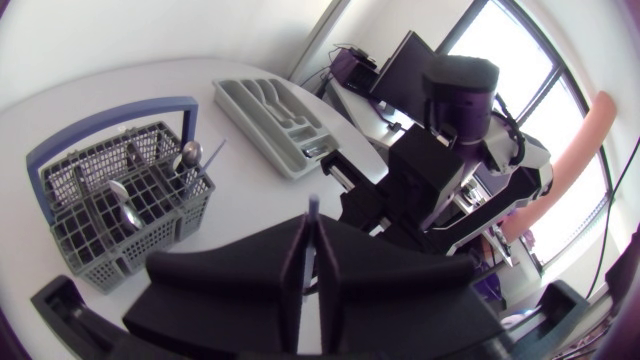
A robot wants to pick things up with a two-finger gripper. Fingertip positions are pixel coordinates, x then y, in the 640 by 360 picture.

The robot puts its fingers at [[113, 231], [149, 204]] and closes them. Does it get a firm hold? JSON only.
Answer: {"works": true}

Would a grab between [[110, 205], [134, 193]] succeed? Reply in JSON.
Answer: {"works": false, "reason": "misses"}

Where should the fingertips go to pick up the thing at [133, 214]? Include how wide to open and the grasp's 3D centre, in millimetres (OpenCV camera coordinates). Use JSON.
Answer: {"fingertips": [[117, 224], [146, 214]], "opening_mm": 38, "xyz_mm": [-185, 59, 177]}

